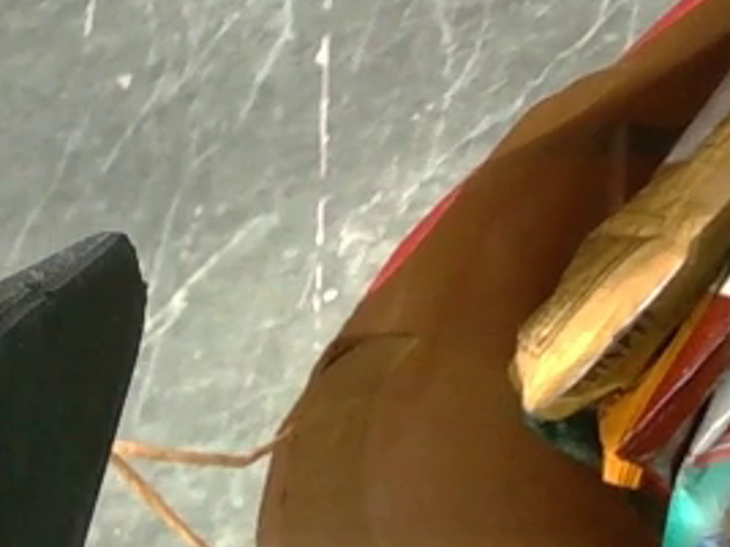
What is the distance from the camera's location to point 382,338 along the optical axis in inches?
16.30

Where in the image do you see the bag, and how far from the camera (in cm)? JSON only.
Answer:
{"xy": [423, 518], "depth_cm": 45.2}

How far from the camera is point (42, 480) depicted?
0.402 feet

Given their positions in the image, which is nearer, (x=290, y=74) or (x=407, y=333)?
(x=407, y=333)

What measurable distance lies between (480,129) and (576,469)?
0.730 ft

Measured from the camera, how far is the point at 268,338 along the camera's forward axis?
691mm

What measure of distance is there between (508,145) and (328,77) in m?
0.36

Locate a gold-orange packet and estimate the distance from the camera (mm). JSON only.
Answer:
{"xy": [695, 219], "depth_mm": 376}

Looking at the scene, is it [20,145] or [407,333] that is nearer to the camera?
[407,333]

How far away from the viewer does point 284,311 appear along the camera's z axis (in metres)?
0.69

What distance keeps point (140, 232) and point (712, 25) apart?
0.47 m

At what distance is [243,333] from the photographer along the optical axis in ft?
2.30

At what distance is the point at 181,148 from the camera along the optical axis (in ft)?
2.50

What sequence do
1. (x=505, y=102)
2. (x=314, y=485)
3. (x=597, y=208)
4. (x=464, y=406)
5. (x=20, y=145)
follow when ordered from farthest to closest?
(x=20, y=145) > (x=505, y=102) > (x=597, y=208) > (x=464, y=406) > (x=314, y=485)

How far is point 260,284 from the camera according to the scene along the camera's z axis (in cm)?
70.2

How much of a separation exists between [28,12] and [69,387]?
0.82 metres

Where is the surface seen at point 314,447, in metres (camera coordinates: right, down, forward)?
(-0.018, 0.064, 0.418)

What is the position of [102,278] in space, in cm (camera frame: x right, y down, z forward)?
(-3.2, 0.0, 13.7)

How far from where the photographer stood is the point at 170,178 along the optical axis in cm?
76.3
